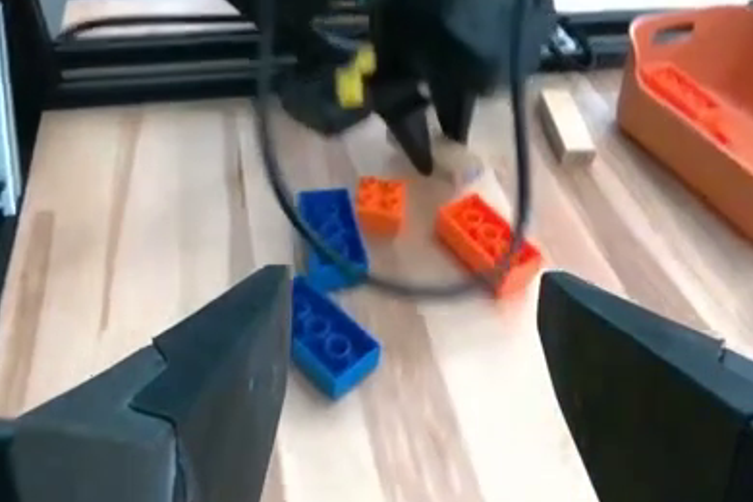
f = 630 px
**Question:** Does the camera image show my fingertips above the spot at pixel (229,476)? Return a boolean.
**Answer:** True.

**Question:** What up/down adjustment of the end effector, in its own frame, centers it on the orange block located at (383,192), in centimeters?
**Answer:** The gripper's vertical error to the orange block located at (383,192), expressed in its own frame, is 9.2 centimeters down.

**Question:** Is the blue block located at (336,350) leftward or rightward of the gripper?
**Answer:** From the hand's current position, the blue block located at (336,350) is to the left.

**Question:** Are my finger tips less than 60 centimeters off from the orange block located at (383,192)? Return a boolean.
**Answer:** True

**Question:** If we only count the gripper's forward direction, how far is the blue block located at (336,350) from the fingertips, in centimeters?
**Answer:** The approach depth from the fingertips to the blue block located at (336,350) is about 18.0 centimeters.

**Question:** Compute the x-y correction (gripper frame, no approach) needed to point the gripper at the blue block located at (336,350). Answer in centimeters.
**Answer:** In the tool frame, pointing the fingers straight at the blue block located at (336,350) calls for a shift of 2.5 centimeters left and 13.9 centimeters down.

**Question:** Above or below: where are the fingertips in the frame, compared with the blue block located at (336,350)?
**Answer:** The fingertips appear above the blue block located at (336,350) in the frame.

